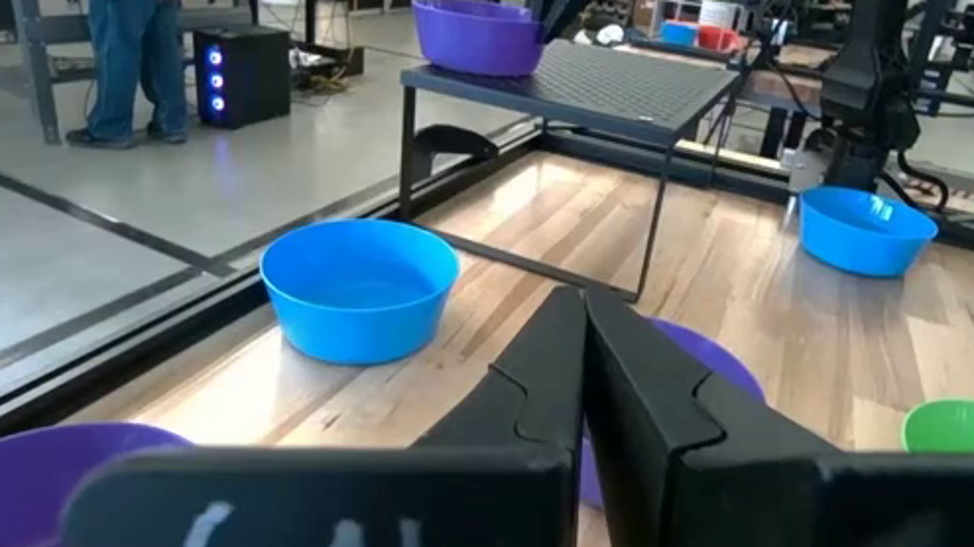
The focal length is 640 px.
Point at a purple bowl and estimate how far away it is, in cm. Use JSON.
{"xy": [477, 36], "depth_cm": 47.2}
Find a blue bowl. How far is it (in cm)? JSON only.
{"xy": [359, 274], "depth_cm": 43.0}
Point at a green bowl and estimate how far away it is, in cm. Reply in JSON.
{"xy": [949, 425], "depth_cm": 31.6}
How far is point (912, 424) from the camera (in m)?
0.31
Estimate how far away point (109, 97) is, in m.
2.35
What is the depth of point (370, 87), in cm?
378.7
